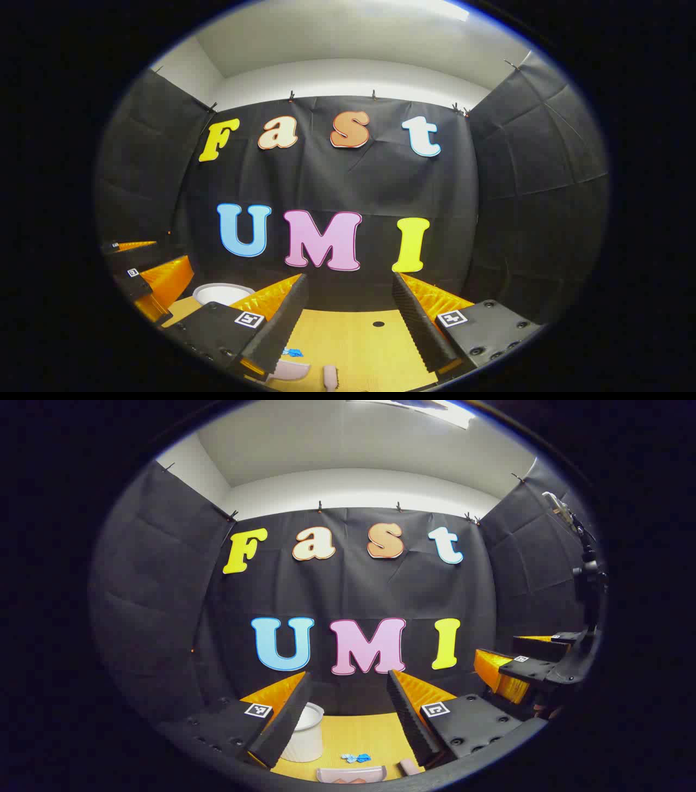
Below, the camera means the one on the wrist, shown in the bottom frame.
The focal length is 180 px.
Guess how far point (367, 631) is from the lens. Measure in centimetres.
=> 84.1 centimetres
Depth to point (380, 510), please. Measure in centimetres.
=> 106.0 centimetres
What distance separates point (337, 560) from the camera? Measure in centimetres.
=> 94.9 centimetres
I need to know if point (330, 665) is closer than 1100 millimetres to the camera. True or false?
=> true
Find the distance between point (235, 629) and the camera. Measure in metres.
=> 0.848 metres
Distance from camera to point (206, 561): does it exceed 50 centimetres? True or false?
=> true
